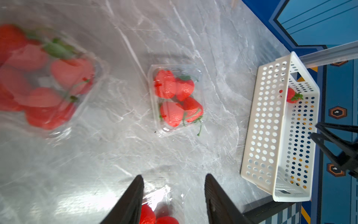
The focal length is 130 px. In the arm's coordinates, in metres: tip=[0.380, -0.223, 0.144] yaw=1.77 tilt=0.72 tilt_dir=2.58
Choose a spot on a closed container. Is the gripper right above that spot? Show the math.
Closed container: pixel (176, 101)
Spot straight below the gripper: (134, 145)
Offset right in the picture ≈ 0.058 m
Offset up in the picture ≈ 0.068 m
Picture right, in the arm's axes = (cos(yaw), sin(yaw)) = (cos(1.77), sin(1.77)) = (-0.198, 0.980)
Picture up, in the arm's axes = (-sin(yaw), cos(yaw)) = (-0.980, -0.198)
Move = offset right × picture right + offset up × picture up = 0.058 × (-0.198, 0.980) + 0.068 × (-0.980, -0.198) = (-0.078, 0.043) m
Goal = tip + move = (0.380, -0.223) + (-0.078, 0.043) = (0.302, -0.180) m
Distance to move = √((-0.078)² + 0.043²) = 0.089 m
Lined up (within 0.02 m)? 0.089 ≥ 0.02, so no
